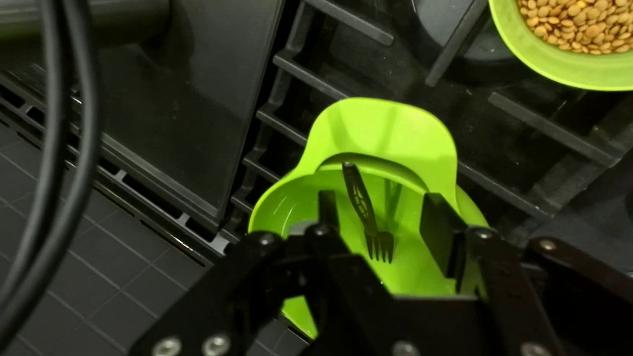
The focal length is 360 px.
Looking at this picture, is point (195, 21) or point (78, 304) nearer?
point (195, 21)

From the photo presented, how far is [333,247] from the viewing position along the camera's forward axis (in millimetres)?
114

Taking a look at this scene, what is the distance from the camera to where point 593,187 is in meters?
0.342

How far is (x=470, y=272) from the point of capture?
0.108m

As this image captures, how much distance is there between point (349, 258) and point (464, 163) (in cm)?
21.3

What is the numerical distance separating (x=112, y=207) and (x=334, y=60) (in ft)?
1.207

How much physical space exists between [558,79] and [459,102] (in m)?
0.145

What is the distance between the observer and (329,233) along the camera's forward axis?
0.124 metres

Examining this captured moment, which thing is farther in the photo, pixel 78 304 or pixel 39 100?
pixel 39 100

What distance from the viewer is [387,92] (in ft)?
1.166

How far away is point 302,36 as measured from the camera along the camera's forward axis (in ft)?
1.037

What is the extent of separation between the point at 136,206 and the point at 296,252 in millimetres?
456

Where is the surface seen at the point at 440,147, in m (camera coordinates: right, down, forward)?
(0.065, -0.017, 0.192)

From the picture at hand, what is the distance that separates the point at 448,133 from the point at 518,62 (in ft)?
0.476

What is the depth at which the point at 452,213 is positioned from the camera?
0.467ft

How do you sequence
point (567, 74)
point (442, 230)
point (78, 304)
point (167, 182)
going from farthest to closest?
point (167, 182)
point (78, 304)
point (567, 74)
point (442, 230)

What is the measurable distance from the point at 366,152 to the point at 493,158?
0.188 metres

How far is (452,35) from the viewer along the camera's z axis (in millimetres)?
242

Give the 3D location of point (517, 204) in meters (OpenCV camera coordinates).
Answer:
(0.152, 0.020, 0.275)

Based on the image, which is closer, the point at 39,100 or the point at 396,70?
the point at 396,70

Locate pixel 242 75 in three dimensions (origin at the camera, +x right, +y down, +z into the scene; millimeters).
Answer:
(-71, -98, 345)

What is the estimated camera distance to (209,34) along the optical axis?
0.339 metres

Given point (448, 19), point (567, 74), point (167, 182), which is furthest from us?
point (167, 182)
